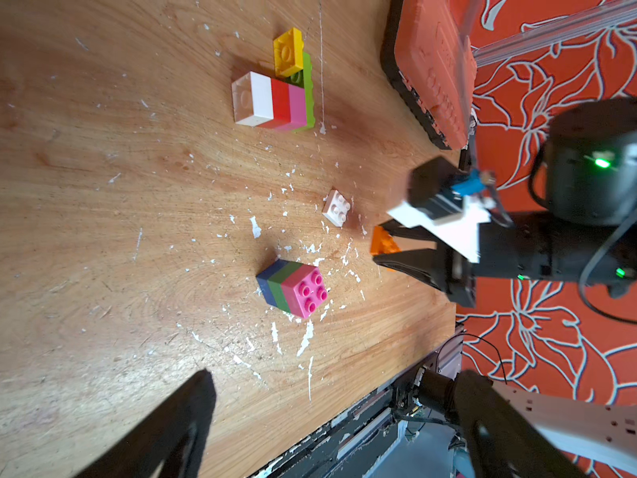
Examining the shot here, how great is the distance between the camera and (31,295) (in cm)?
16.2

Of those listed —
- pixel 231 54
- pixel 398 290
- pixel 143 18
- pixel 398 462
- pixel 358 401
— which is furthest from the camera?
pixel 398 462

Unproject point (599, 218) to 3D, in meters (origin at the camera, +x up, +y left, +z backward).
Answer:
(0.013, -0.195, -0.174)

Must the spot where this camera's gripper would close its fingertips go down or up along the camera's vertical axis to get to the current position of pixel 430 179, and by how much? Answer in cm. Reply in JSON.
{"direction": "up", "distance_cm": 8.9}

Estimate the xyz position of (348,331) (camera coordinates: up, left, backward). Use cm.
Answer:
(-11.9, -4.3, -37.2)

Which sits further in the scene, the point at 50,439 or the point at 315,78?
the point at 315,78

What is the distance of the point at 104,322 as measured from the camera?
186mm

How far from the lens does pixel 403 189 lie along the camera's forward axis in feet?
0.682

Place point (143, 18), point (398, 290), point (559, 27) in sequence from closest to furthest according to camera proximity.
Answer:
point (143, 18)
point (398, 290)
point (559, 27)

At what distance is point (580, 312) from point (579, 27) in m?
0.629

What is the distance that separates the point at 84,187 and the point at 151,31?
0.366 feet

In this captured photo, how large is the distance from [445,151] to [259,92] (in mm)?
506

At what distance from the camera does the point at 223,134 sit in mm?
232

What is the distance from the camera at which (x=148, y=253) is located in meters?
0.201

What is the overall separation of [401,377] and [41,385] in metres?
0.484

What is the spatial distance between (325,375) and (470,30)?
0.819 meters

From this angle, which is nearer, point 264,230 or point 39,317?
point 39,317

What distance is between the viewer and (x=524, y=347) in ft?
2.178

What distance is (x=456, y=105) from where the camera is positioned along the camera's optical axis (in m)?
0.466

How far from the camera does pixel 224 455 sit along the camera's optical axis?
0.829 feet

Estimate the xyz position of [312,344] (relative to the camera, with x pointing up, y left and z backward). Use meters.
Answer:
(-0.117, 0.006, -0.325)

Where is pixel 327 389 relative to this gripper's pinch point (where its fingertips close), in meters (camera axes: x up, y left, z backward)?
(-0.132, -0.007, -0.252)

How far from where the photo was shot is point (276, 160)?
0.272 metres

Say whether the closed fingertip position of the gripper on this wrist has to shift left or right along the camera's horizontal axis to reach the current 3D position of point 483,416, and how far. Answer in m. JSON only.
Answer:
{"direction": "right", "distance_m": 0.041}

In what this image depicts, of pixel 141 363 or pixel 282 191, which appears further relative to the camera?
pixel 282 191

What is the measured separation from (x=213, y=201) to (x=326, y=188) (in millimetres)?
139

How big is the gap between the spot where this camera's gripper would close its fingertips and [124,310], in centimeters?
16.9
